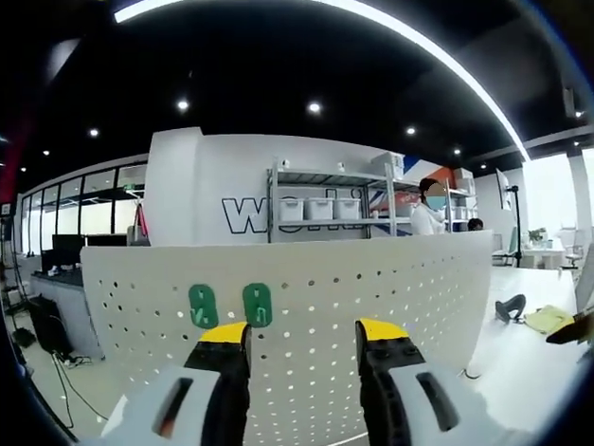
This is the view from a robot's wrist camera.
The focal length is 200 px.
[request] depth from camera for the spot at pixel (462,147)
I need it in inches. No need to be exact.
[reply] 121 in
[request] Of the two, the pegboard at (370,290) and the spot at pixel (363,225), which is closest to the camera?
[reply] the pegboard at (370,290)
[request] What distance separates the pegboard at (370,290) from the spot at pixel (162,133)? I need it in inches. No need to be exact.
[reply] 116 in
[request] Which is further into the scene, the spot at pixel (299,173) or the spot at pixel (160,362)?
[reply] the spot at pixel (299,173)
